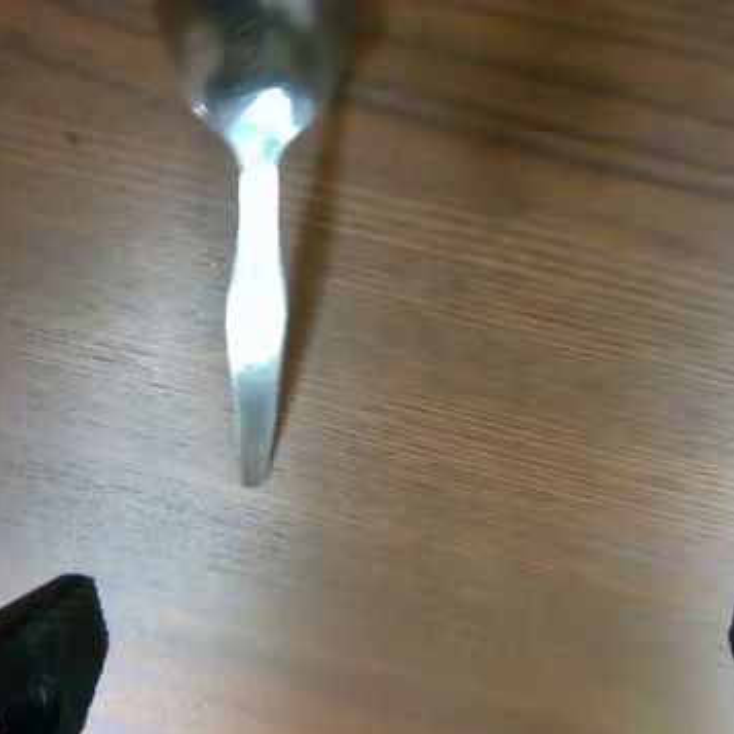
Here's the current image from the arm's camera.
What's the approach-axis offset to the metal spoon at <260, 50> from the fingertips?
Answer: It's 4.2 cm.
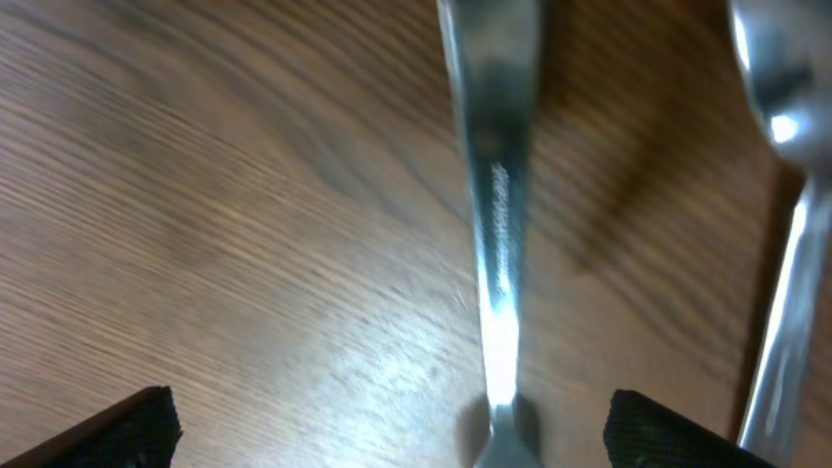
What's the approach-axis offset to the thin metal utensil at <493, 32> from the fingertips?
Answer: It's 3.1 cm.
